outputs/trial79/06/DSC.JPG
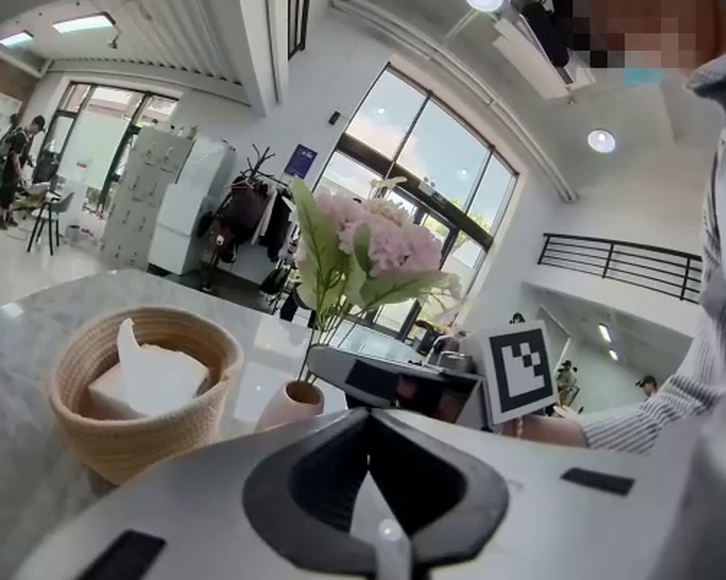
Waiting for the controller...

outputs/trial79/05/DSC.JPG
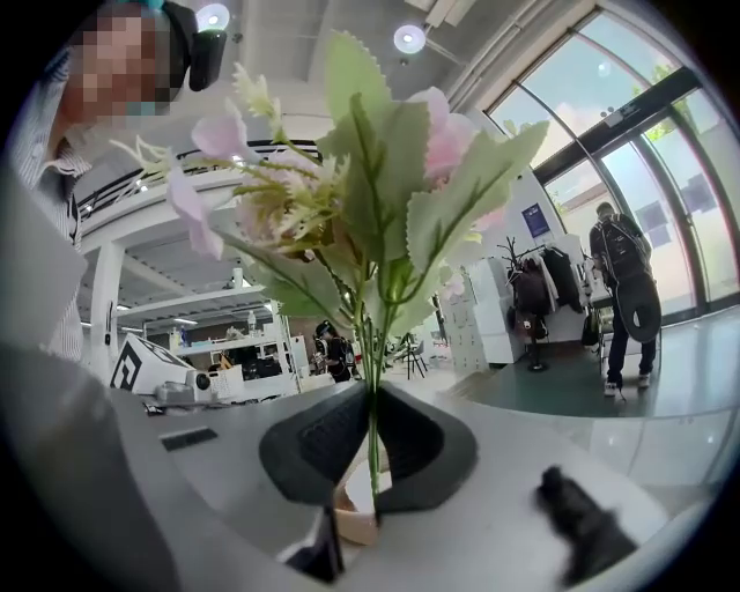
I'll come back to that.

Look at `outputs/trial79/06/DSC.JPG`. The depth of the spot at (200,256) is 267 cm.
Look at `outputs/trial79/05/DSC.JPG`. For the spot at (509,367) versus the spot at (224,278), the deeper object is the spot at (224,278).
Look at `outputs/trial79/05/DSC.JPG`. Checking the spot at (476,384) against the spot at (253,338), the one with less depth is the spot at (253,338).
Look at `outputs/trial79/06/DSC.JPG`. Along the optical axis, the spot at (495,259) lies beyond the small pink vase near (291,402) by 394 cm.
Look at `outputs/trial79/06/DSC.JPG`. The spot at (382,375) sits 14 cm from the camera.
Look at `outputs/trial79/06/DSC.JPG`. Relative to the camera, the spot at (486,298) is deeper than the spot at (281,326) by 364 cm.
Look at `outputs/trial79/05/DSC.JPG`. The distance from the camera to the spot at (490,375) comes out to 243 cm.
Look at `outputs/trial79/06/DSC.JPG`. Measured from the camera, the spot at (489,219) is 420 cm away.
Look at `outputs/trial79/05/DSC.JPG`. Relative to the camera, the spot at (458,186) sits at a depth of 8 cm.
